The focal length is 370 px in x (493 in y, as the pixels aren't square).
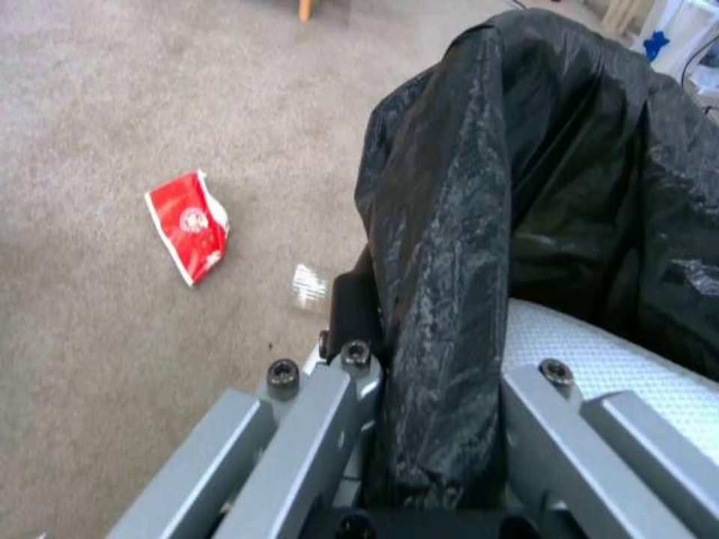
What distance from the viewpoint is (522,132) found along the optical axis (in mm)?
153

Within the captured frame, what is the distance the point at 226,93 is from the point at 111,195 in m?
0.333

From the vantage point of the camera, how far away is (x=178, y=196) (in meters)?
0.597

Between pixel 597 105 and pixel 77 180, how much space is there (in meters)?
0.730

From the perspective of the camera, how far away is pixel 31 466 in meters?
0.392

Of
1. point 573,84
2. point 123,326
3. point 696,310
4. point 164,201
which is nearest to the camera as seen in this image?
point 573,84

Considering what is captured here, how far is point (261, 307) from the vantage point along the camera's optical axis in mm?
564

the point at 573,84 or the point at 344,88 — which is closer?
the point at 573,84

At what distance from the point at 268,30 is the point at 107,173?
0.597 metres

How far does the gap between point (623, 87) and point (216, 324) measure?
0.509 m

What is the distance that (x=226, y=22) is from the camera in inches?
39.76

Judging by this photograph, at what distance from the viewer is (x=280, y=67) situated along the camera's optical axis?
3.120ft

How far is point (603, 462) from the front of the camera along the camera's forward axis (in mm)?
68

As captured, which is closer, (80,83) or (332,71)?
(80,83)

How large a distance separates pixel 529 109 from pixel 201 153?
0.688 metres

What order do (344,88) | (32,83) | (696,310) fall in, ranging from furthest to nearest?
(344,88)
(32,83)
(696,310)

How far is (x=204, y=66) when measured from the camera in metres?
0.870

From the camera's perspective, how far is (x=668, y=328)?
7.56 inches

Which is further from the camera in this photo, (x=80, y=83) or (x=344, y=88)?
(x=344, y=88)

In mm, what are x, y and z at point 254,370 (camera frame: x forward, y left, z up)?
(508, 147, -106)

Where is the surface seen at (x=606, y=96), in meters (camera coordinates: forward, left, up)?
(0.156, -0.106, 0.056)

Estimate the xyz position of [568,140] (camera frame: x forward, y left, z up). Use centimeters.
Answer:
(16.6, -9.5, 4.4)

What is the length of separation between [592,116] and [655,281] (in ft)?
0.269
